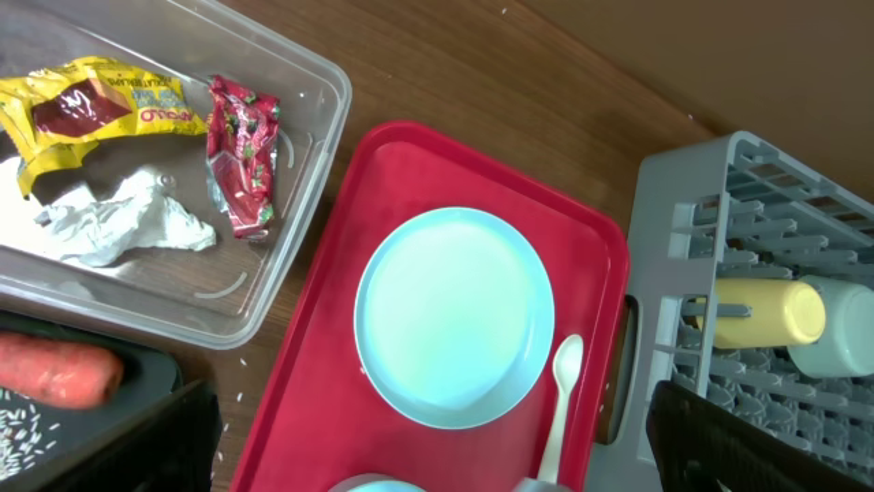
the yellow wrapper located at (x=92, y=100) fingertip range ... 30 cm.
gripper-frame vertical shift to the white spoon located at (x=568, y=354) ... 21 cm down.
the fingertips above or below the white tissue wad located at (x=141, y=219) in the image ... Below.
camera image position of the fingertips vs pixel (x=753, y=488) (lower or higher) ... Higher.
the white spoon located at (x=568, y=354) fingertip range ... 36 cm.
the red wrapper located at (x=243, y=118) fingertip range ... 30 cm.
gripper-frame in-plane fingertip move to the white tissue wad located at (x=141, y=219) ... 20 cm to the left / 4 cm down.
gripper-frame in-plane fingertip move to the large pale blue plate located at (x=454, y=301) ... 1 cm to the right / 14 cm down.
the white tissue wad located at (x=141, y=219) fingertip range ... 29 cm.
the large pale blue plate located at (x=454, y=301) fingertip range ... 30 cm.
